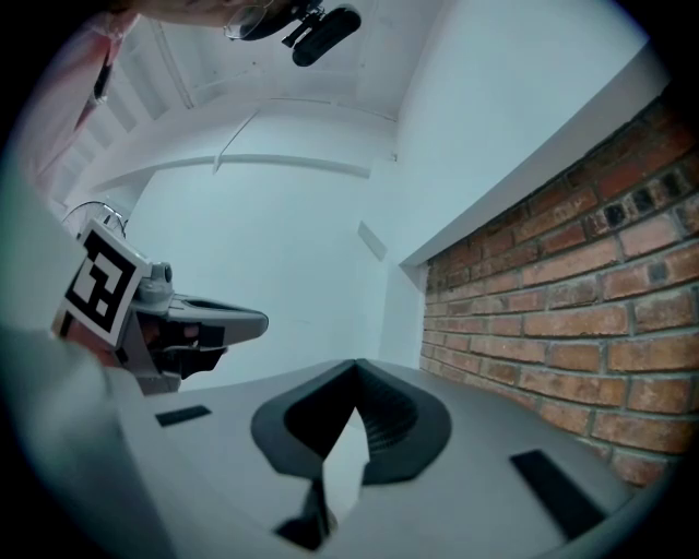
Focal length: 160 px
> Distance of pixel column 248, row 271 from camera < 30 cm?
no
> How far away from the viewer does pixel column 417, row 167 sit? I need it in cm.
The camera is 68.7 cm from pixel column 417, row 167.
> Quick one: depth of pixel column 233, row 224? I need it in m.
Roughly 0.867 m.
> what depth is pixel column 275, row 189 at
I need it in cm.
It's 96.0 cm away.
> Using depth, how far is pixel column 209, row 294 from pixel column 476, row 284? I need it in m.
It comes to 1.258 m.
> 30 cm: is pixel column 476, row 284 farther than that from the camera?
yes
